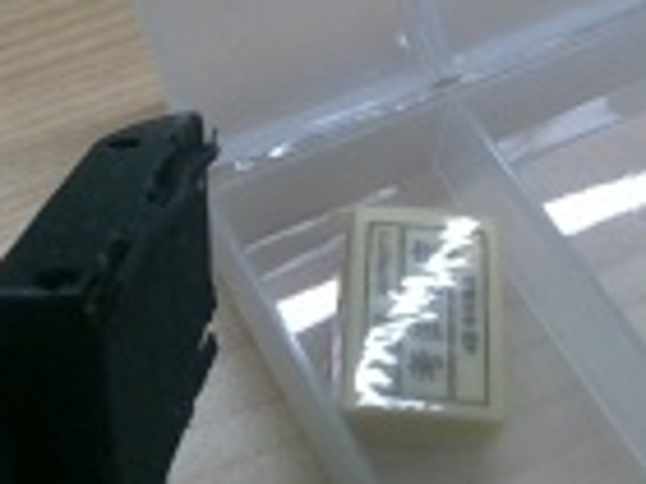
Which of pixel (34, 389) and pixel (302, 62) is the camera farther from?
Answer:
pixel (302, 62)
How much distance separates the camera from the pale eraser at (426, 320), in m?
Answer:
0.148 meters
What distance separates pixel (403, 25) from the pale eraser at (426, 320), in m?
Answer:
0.046 meters
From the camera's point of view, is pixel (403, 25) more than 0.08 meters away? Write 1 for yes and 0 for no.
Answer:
1
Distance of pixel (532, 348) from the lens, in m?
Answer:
0.157 meters
